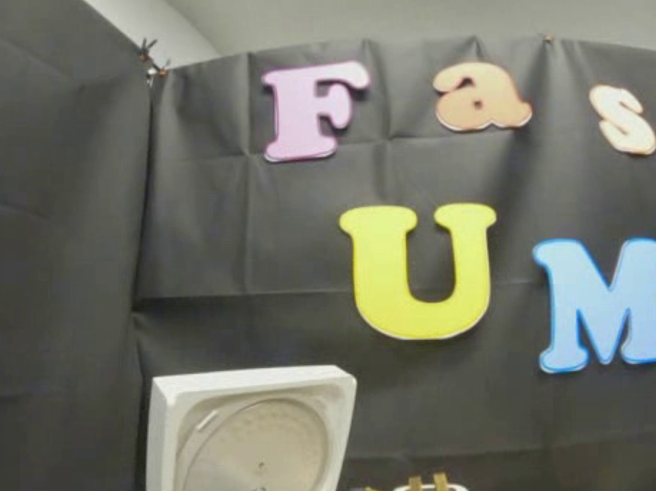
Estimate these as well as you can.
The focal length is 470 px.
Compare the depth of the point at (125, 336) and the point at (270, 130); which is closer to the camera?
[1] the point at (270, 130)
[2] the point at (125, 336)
[2] the point at (125, 336)
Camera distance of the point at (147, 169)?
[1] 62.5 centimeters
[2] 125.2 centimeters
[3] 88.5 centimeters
[2] 125.2 centimeters
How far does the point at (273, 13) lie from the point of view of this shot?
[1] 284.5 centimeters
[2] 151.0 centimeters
[1] 284.5 centimeters
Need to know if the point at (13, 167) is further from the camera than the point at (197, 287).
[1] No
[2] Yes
[1] No
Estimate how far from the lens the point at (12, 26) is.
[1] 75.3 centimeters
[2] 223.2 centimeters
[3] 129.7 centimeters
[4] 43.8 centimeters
[1] 75.3 centimeters
